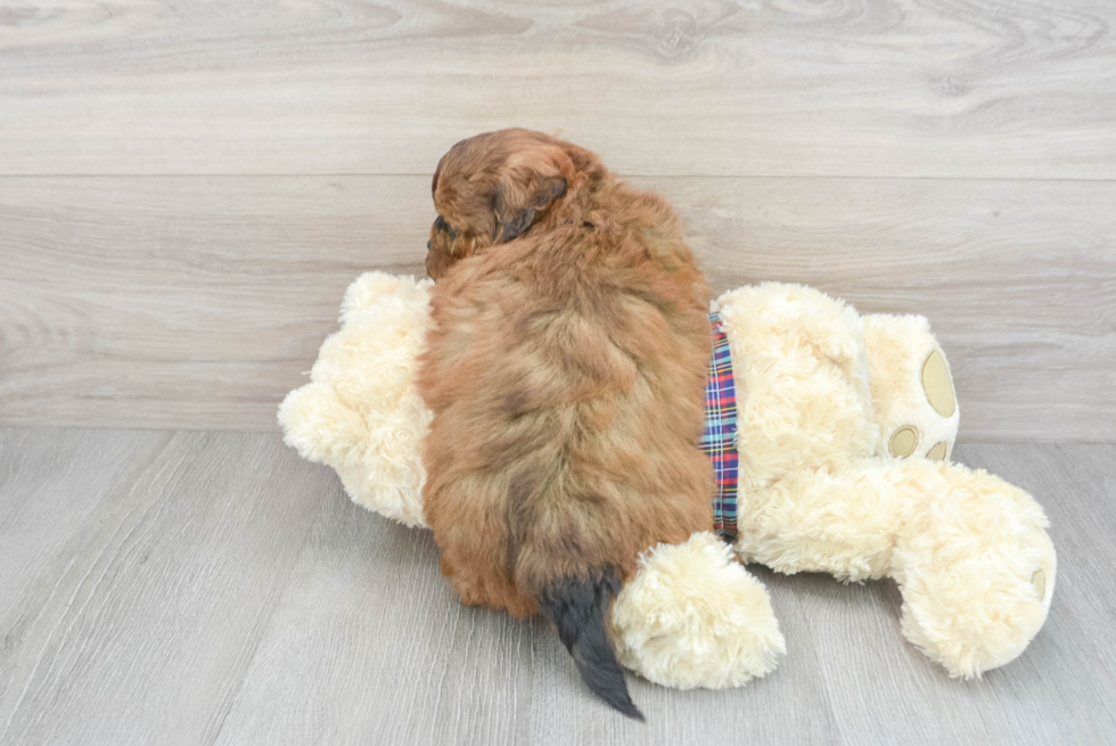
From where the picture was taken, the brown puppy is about 51 cm away.
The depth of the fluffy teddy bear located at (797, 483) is 58 cm.
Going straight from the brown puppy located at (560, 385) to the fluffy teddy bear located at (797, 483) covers 16 cm.
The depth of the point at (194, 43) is 65 cm.
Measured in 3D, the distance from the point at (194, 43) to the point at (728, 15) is 33 cm.
